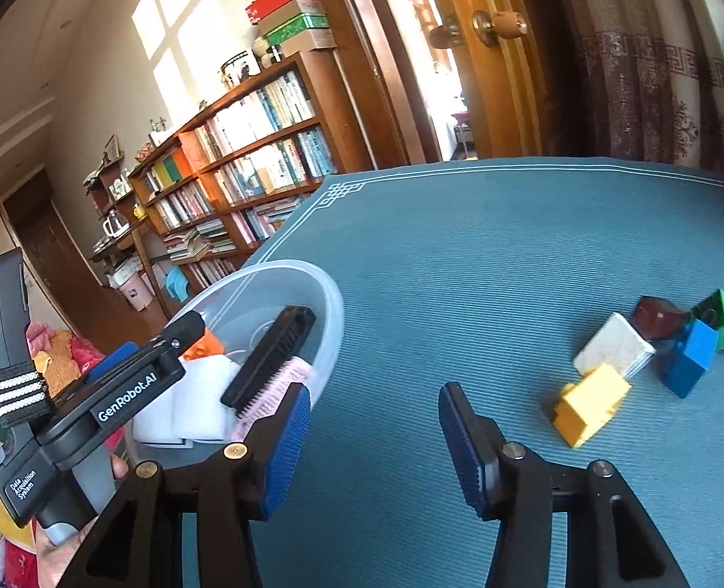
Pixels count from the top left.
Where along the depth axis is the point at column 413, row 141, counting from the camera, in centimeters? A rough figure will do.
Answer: That's 127 centimeters.
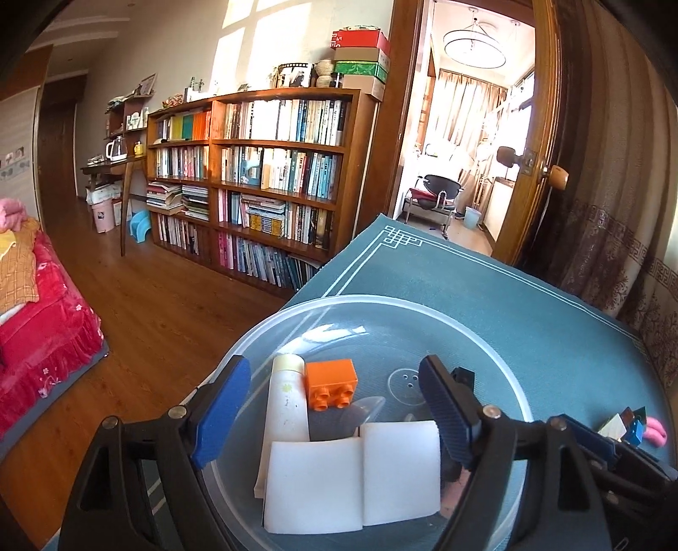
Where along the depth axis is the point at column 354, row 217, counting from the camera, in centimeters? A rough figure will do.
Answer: That's 124 centimeters.
